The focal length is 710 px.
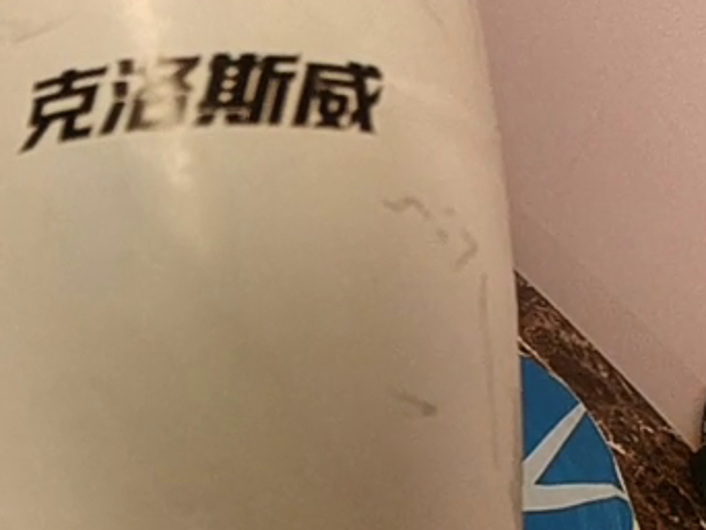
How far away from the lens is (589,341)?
64.0 centimetres

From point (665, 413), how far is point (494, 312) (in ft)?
1.999

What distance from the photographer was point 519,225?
679mm

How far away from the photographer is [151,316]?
4.8 centimetres

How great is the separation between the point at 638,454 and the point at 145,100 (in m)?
0.542

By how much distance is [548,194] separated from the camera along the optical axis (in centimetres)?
65.2

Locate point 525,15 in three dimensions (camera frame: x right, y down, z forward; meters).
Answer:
(0.169, -0.238, 0.641)

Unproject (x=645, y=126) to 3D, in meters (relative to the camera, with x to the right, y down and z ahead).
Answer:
(0.256, -0.122, 0.579)

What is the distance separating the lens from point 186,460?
0.155ft

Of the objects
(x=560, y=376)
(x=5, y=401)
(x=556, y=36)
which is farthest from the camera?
(x=556, y=36)

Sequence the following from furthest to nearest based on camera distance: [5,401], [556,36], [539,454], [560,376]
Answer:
[556,36] > [560,376] > [539,454] > [5,401]

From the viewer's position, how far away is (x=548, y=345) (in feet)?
1.885

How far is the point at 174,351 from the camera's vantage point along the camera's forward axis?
48mm

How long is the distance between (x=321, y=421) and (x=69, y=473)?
1.9 cm

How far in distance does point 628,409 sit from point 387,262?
22.01 inches

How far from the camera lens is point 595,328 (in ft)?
2.081

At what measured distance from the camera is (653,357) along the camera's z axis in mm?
598

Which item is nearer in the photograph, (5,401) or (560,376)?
(5,401)

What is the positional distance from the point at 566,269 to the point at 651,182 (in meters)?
0.117

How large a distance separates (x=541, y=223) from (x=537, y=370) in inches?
8.02

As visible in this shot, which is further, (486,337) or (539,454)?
(539,454)

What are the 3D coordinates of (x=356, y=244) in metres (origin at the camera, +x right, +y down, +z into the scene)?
(0.000, -0.002, 0.053)
